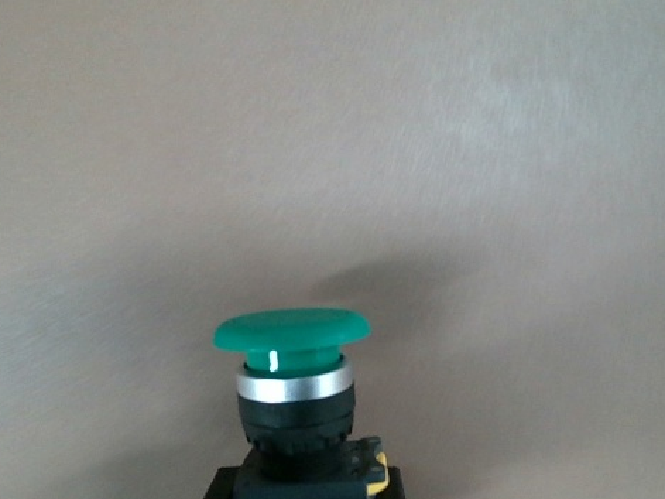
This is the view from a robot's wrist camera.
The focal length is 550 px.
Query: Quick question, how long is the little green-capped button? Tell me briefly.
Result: I make the little green-capped button about 1.4 in.
